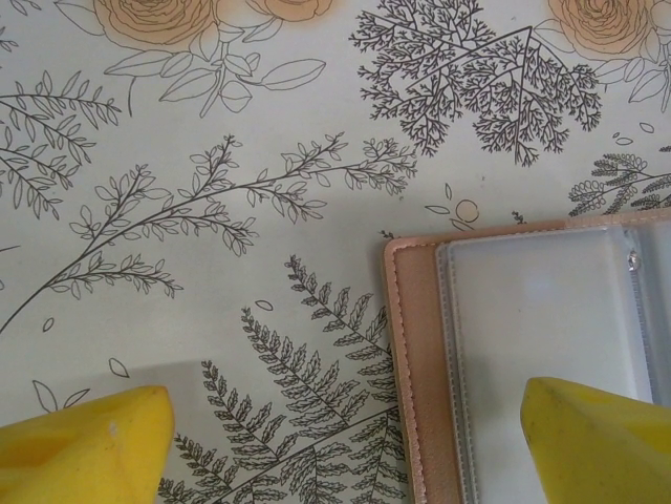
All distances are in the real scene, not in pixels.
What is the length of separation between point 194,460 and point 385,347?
0.062 meters

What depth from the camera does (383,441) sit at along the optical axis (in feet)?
0.387

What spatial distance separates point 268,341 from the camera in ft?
0.383

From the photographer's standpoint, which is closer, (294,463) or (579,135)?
(294,463)

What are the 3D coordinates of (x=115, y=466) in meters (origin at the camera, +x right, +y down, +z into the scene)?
(-0.040, 0.039, 0.073)

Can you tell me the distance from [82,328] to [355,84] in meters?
0.106

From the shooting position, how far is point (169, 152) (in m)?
0.118

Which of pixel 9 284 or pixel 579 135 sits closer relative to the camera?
pixel 9 284

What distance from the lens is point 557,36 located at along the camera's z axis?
0.137 meters

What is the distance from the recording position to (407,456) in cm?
11.8

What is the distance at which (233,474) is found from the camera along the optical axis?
0.112 metres

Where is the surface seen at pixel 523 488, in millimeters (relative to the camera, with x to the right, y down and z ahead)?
(55, 70, 120)

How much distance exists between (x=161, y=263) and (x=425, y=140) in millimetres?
87

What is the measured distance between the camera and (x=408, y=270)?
123 mm

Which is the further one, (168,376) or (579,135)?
(579,135)

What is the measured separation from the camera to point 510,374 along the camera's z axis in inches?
4.87

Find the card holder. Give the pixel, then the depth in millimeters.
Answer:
(545, 336), 126 millimeters

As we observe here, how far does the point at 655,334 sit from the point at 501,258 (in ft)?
0.187

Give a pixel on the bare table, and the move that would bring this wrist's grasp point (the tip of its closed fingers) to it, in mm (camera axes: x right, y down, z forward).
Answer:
(210,158), offset (-40, -62, 26)
